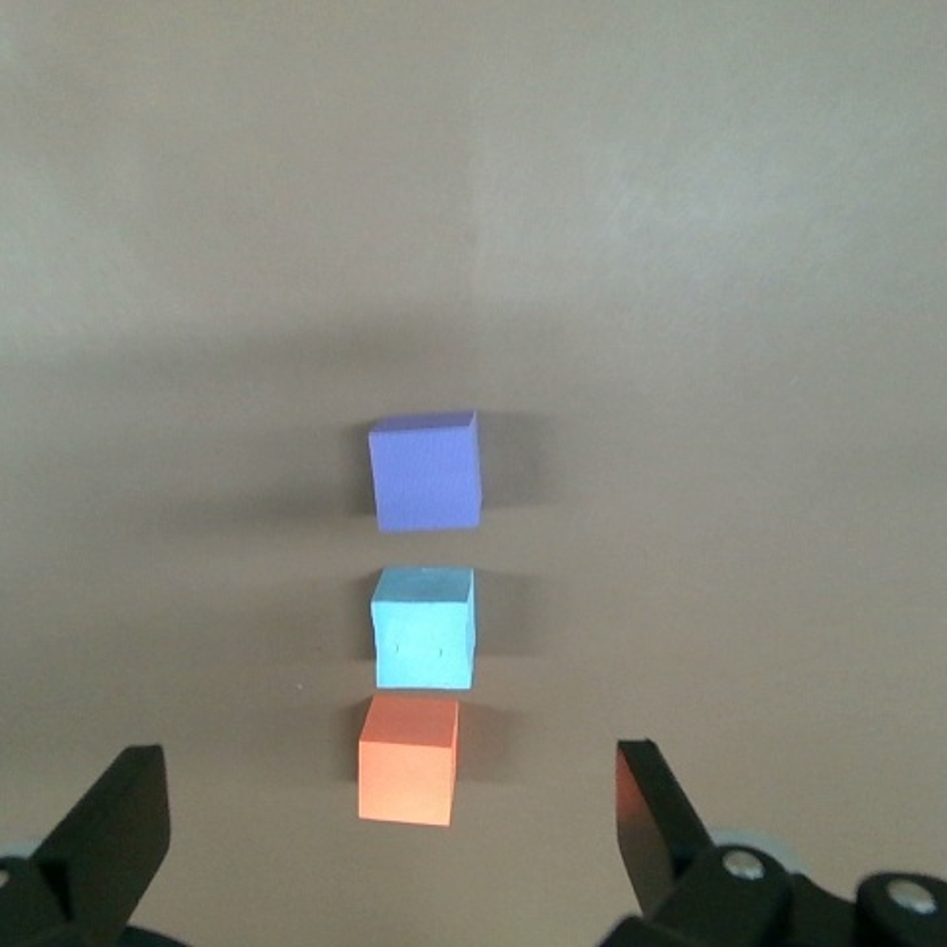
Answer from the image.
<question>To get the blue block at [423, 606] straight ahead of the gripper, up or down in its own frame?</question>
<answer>Down</answer>
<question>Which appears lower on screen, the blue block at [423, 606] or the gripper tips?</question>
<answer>The gripper tips</answer>
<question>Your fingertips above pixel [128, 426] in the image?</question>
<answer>No</answer>
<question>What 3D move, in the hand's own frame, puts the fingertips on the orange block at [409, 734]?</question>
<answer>Left 0.009 m, down 0.153 m, forward 0.332 m</answer>
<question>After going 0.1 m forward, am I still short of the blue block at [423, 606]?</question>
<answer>Yes</answer>
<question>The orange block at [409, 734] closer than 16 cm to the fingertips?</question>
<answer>No</answer>
